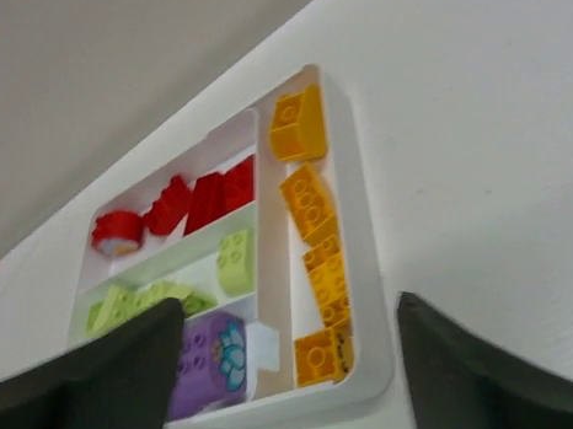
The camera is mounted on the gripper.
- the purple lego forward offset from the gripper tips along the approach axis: 0.068 metres
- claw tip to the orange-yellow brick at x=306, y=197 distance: 0.230 metres
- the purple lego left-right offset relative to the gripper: left: 0.061 metres
